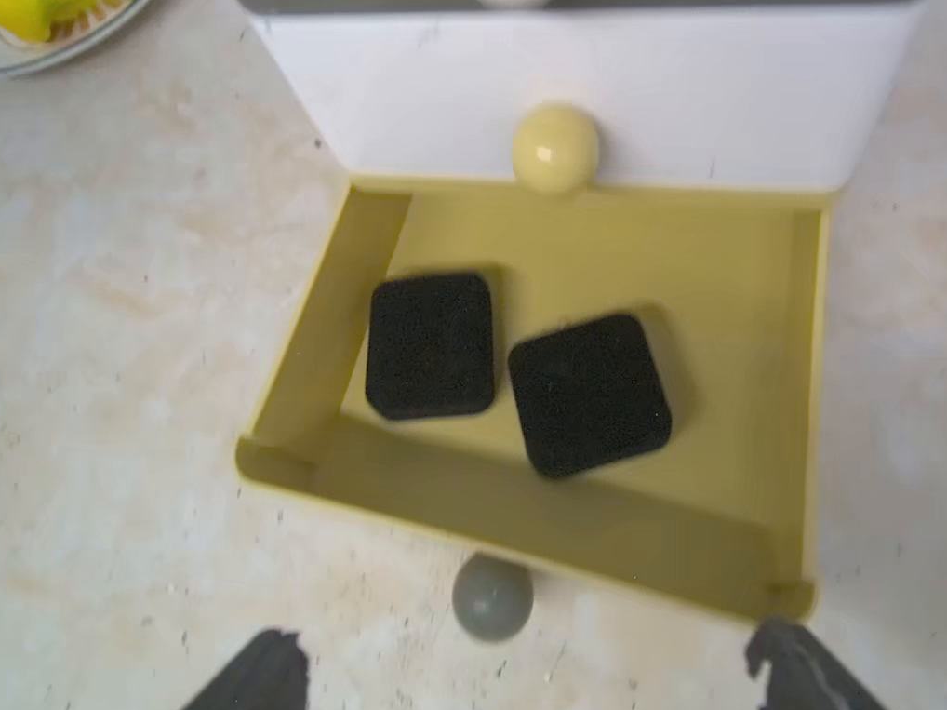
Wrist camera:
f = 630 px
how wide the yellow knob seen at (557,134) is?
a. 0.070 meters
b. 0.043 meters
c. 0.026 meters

c

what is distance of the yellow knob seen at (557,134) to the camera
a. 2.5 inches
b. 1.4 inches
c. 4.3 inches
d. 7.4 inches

d

